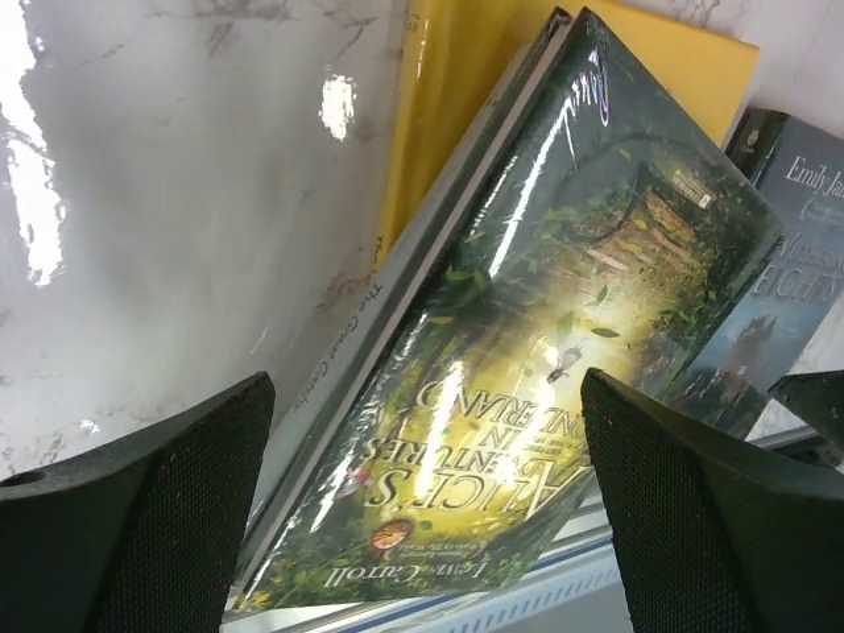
[INFO] finger-to-book @ (602, 238) gap (inches): 2.8
